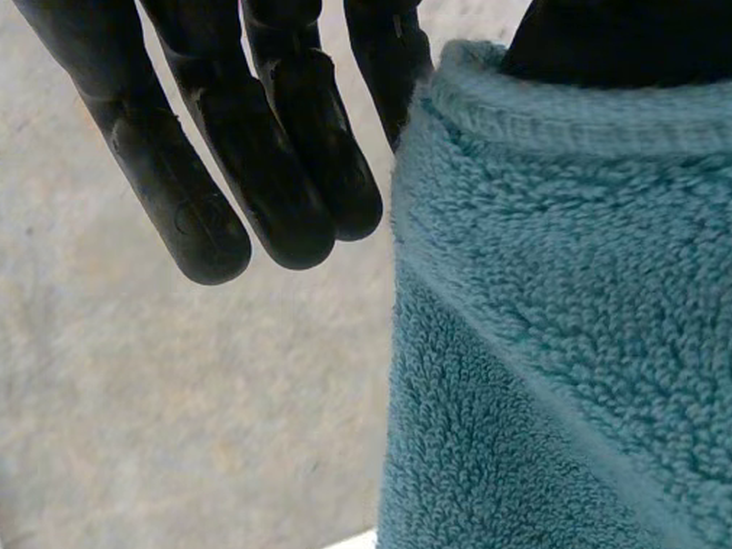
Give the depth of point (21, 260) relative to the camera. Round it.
64 cm, roughly.
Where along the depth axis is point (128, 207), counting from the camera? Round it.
66 cm.
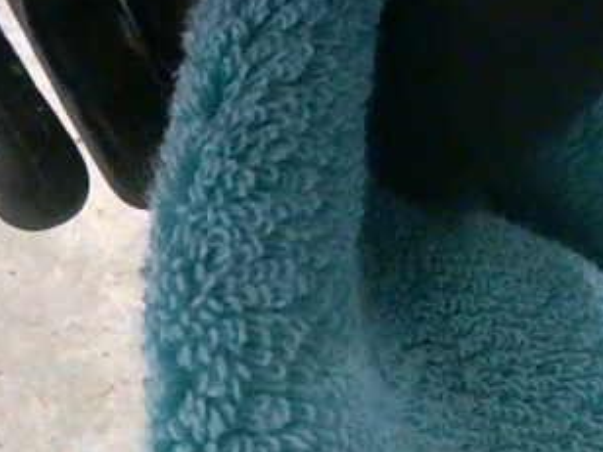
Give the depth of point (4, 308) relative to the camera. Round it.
69 cm, roughly.
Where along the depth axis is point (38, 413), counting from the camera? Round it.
66 cm.
